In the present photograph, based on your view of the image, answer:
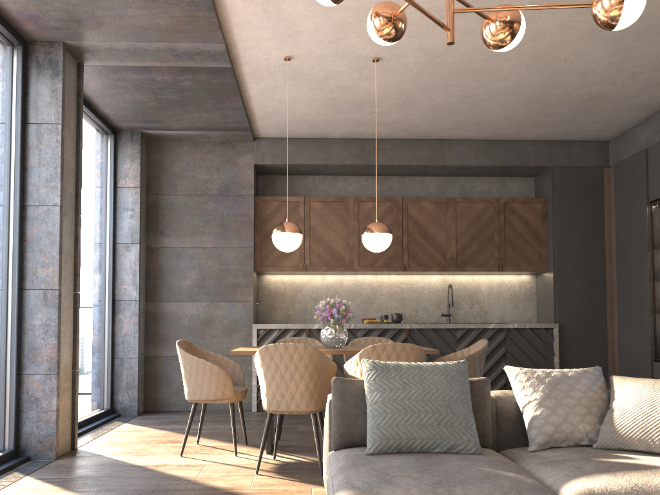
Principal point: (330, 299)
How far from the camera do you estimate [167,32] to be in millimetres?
4006

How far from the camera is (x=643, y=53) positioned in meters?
4.44

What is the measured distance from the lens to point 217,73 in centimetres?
466

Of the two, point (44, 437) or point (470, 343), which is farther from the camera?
point (470, 343)

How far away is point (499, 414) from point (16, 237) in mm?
3413

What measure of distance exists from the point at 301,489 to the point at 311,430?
5.91ft

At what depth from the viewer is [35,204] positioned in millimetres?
4073

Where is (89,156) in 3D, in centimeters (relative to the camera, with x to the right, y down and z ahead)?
(-228, -136, 541)

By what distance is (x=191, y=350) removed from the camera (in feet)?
14.7

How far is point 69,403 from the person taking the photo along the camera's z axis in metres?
4.31

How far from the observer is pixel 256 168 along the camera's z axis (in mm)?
6597

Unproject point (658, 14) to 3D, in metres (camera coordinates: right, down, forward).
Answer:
(2.24, -1.94, 3.88)

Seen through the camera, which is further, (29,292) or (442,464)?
(29,292)

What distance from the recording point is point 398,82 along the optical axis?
4970mm

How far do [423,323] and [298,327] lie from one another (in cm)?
137

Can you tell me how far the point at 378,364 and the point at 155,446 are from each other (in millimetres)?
2459

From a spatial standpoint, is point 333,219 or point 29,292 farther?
point 333,219

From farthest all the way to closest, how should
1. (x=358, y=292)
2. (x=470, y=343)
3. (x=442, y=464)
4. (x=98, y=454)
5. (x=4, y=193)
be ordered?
(x=358, y=292) → (x=470, y=343) → (x=98, y=454) → (x=4, y=193) → (x=442, y=464)

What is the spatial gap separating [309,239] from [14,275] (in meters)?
3.25

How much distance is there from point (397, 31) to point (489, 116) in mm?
3444

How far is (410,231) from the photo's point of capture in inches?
259

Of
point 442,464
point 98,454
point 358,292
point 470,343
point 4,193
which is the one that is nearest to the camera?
point 442,464

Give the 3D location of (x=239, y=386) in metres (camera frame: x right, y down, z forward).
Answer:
(-0.72, 0.69, 4.52)
